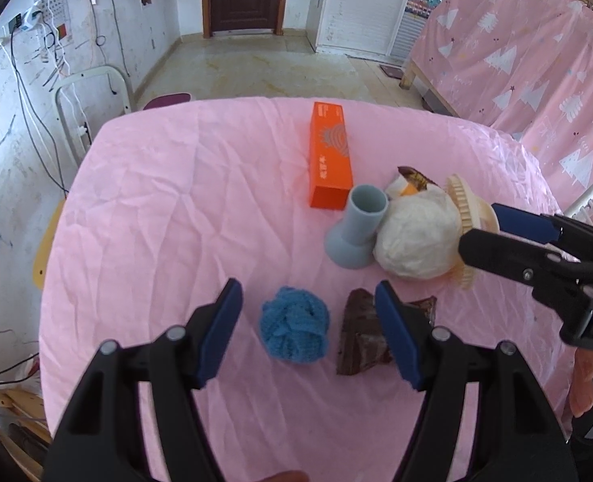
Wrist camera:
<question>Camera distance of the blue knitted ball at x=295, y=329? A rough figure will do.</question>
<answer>10 centimeters</answer>
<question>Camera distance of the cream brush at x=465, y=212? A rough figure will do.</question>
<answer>11 centimeters</answer>
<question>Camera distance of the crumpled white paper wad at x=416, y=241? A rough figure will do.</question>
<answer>11 centimeters</answer>
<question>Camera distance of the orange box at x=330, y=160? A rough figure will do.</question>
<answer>15 centimeters</answer>
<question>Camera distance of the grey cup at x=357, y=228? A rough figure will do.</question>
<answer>12 centimeters</answer>
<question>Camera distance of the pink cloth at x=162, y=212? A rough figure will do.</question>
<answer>15 centimeters</answer>
